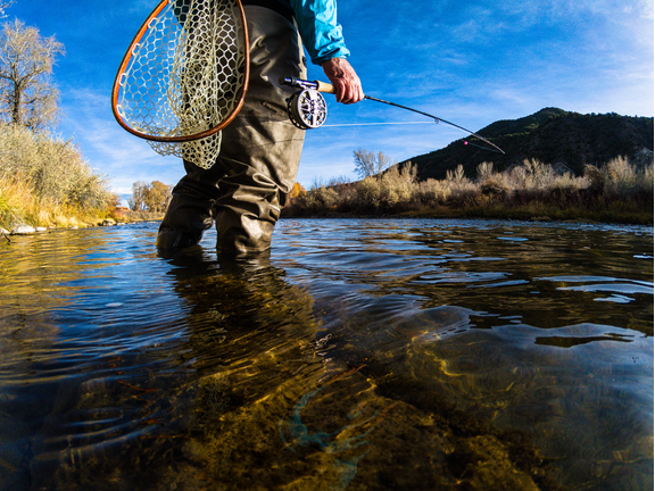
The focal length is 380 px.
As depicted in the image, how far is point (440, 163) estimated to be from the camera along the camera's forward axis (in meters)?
50.7

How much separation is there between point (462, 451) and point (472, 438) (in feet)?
0.16

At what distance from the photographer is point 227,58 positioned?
2.92 metres

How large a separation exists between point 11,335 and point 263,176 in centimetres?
204

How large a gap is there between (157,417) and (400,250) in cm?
323

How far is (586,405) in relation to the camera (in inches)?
33.0

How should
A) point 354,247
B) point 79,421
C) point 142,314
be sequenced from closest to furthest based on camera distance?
1. point 79,421
2. point 142,314
3. point 354,247

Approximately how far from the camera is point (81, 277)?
101 inches

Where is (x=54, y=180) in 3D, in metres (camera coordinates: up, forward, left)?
(2.96, 17.04, 12.39)

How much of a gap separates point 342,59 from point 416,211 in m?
16.2

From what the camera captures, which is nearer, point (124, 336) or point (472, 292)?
point (124, 336)

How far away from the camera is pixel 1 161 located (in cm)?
1380

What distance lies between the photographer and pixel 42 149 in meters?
17.4

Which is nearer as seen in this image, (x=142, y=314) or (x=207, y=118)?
(x=142, y=314)

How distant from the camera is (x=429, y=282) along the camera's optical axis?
6.89ft

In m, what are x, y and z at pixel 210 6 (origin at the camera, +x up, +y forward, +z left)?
(1.84, 2.90, 0.90)

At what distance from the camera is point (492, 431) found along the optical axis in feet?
2.52

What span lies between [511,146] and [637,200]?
41.5 meters

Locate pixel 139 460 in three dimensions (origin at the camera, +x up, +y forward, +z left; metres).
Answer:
(-0.40, 0.71, 0.35)

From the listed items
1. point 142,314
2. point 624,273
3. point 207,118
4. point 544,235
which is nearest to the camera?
point 142,314

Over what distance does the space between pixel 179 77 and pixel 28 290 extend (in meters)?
1.86

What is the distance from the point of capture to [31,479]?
2.28 ft
